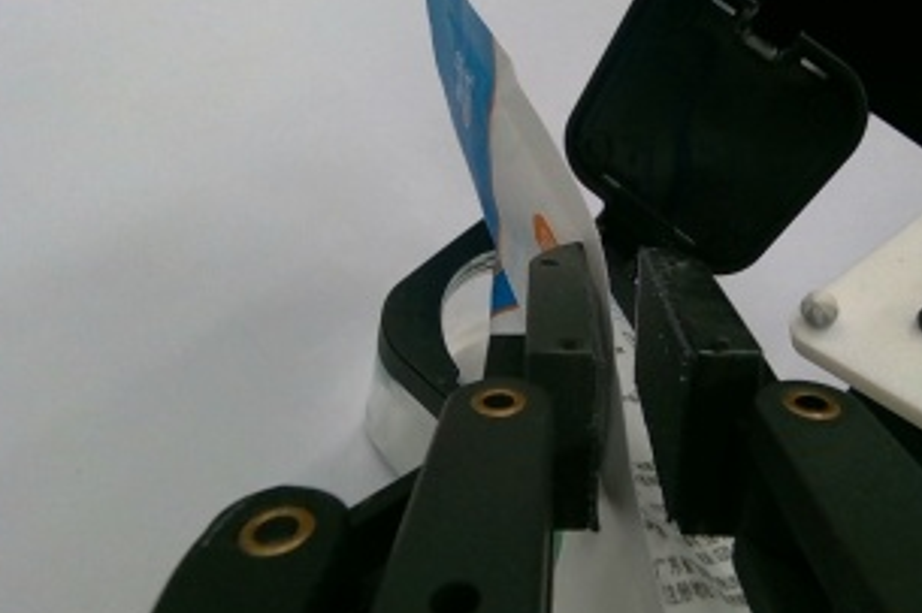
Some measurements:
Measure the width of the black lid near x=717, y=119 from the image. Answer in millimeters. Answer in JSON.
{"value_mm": 73}
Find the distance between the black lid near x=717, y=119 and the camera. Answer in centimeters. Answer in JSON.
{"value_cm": 18.5}
